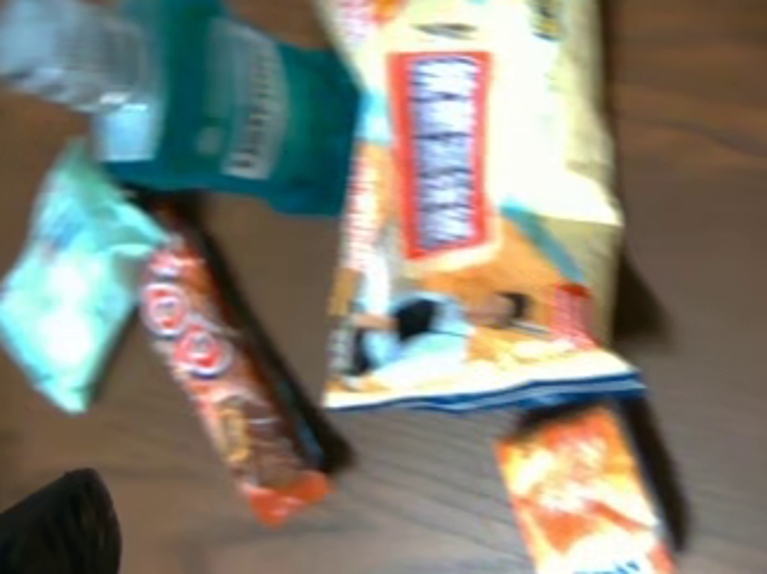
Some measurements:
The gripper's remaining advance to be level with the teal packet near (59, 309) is twenty-six centimetres.
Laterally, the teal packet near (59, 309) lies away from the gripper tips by twenty-one centimetres left.
